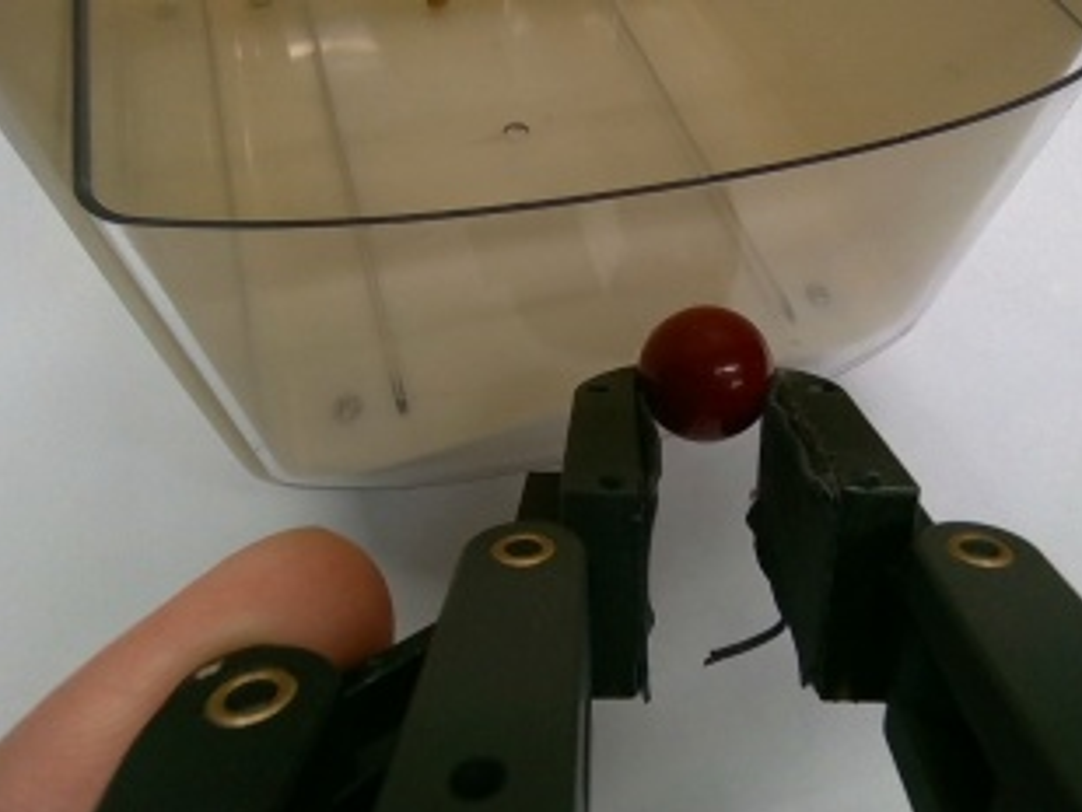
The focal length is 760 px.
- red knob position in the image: (x=709, y=372)
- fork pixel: Fork not found
